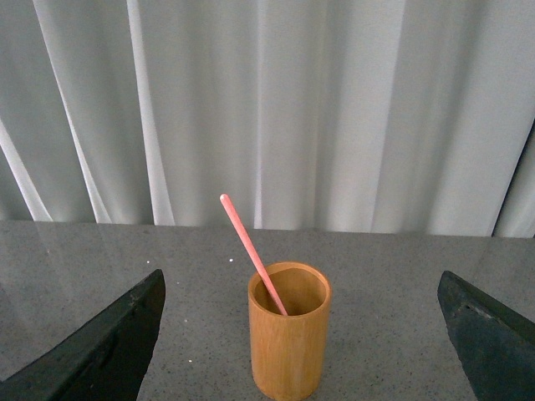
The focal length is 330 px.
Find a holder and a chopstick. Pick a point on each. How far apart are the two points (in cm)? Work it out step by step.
Holder: at (288, 330), depth ≈ 29.8 cm
Chopstick: at (252, 251), depth ≈ 33.5 cm
Gap across the image ≈ 7.4 cm
Depth gap = 33.5 − 29.8 = 3.7 cm
Distance = √(gap across the image² + depth gap²) = √(7.4² + 3.7²) = 8.3 cm
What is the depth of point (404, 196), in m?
0.604
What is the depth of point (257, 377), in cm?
36.3
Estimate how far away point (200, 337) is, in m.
0.429
